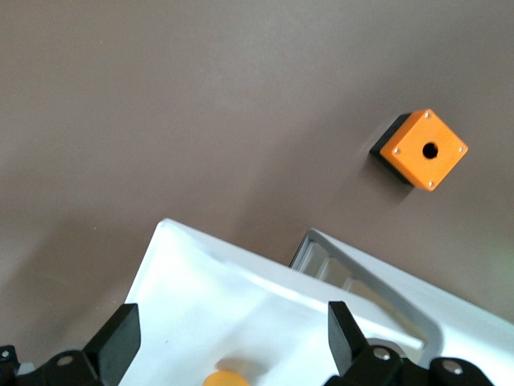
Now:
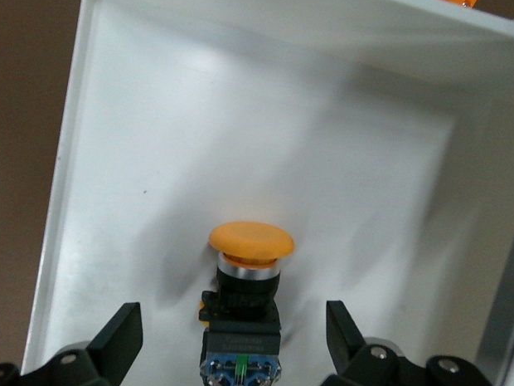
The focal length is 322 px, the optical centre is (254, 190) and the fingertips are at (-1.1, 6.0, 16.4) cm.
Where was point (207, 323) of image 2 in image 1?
out of view
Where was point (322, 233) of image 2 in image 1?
[278, 381]
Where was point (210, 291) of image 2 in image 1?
out of view
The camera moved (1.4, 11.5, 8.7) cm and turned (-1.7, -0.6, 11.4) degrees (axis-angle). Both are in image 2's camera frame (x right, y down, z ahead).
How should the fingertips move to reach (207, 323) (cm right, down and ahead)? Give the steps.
Same point in image 1: out of view, so can't triangulate
Depth ≈ 14.7 cm
Right of the camera = (x − centre x) × depth ÷ focal length = (207 − 254) × 14.7 ÷ 322 = -2.1 cm
Down from the camera = (y − centre y) × depth ÷ focal length = (323 − 190) × 14.7 ÷ 322 = 6.1 cm
From the fingertips = (right, down, depth) − fingertips = (-2.1, 6.1, 14.7) − (-1.1, 6.0, 16.4) = (-1.0, 0.1, -1.7) cm
Between the fingers? yes
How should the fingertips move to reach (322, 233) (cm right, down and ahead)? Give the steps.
Same point in image 1: (278, 381)
Lens distortion: small
Corrected for the turn = (278, 381) rotated by (1.7, 0.6, -11.4) degrees = (317, 360)
Parallax in y = 360 − 233 = 127 px
Pixels from centre = 360 − 190 = 170 px
Depth = (focal length × move down − pixels from centre × move ahead) ÷ parallax = (322 × 11.5 − 170 × 8.7) ÷ 127 = (3703 − 1479) ÷ 127 = 2224 ÷ 127 = 17.5 cm
Right of the camera = (x − centre x) × depth ÷ focal length = (322 − 254) × 17.5 ÷ 322 = 3.7 cm
Down from the camera = (y − centre y) × depth ÷ focal length = (233 − 190) × 17.5 ÷ 322 = 2.3 cm
From the fingertips = (right, down, depth) − fingertips = (3.7, 2.3, 17.5) − (-1.1, 6.0, 16.4) = (4.8, -3.7, 1.1) cm
Between the fingers? no
